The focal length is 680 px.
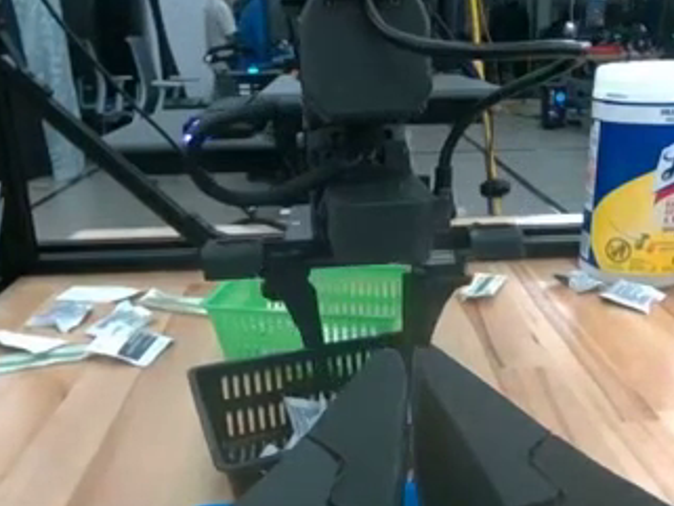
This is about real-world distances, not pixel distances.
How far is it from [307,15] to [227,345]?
0.980 ft

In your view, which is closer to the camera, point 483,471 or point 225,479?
point 483,471

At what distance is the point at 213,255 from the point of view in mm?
369

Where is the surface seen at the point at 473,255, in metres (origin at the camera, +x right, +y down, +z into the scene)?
(0.078, 0.001, 0.388)

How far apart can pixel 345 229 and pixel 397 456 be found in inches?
10.26

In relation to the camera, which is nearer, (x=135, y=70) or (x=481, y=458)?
(x=481, y=458)

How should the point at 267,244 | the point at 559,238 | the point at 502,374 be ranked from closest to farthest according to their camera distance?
the point at 267,244, the point at 502,374, the point at 559,238

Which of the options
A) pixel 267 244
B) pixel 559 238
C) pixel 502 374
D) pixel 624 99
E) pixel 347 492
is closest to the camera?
pixel 347 492

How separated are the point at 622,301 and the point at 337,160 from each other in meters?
0.393

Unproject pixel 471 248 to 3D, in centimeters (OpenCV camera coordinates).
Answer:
(7.6, -0.2, 38.5)

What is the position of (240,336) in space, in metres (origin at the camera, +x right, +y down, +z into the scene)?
(-0.074, 0.064, 0.523)

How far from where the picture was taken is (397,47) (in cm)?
30.0

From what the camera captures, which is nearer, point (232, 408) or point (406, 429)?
point (406, 429)

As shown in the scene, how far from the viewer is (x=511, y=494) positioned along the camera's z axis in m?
0.062

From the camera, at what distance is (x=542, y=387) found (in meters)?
0.487

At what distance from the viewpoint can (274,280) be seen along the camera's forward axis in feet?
1.230

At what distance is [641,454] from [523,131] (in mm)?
4253

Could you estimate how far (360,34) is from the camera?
300mm

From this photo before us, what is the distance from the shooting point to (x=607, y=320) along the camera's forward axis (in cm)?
59.7

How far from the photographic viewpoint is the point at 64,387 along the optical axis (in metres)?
0.513

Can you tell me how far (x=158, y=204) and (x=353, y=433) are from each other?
716 mm

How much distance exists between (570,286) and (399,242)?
0.402m

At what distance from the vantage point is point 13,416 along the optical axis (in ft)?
1.559
